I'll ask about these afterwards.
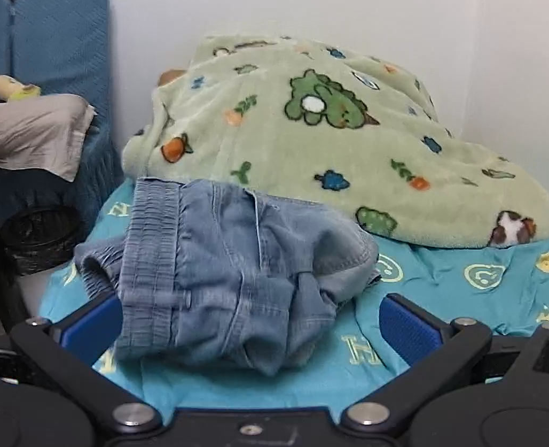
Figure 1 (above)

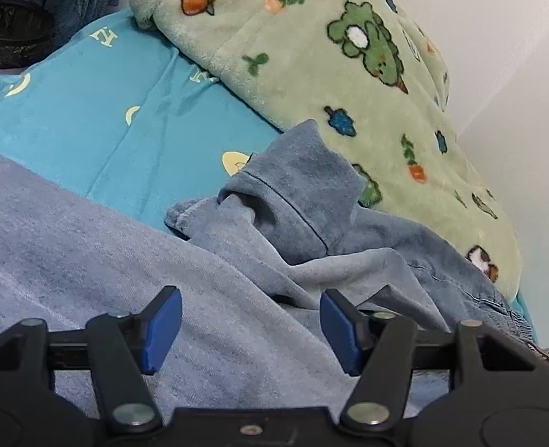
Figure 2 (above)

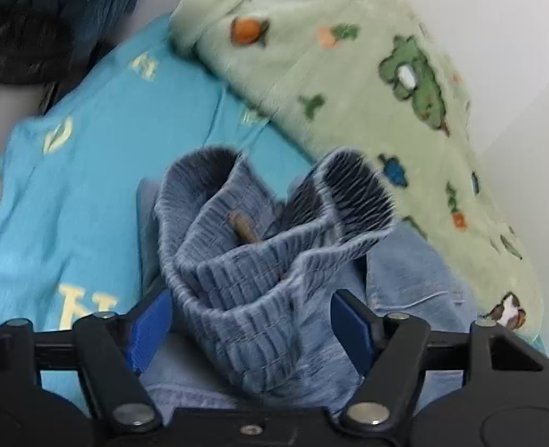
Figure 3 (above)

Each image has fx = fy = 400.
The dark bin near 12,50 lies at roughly 19.8 in from the camera.
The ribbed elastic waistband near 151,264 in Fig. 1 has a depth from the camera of 12.8 in.
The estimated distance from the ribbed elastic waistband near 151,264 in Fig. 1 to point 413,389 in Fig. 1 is 11.3 in.
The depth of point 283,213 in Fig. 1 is 16.6 in.
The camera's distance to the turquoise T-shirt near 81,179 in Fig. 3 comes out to 11.6 in.
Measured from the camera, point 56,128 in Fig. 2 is 13.3 in away.
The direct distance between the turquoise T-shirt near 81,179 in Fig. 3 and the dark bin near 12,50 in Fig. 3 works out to 16.6 in.
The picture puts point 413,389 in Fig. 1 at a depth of 2.7 in.
